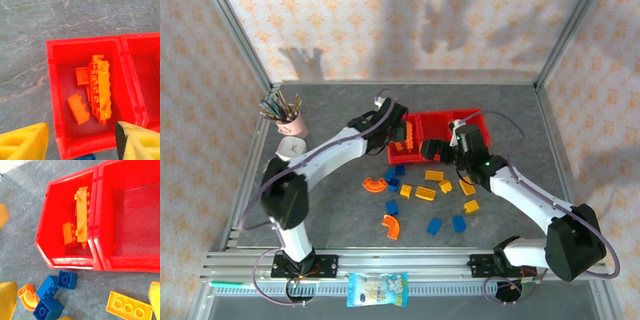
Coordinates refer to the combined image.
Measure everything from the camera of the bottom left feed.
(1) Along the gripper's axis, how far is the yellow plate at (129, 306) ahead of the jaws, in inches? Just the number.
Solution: 2.5
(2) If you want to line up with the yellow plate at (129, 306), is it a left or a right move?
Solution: right
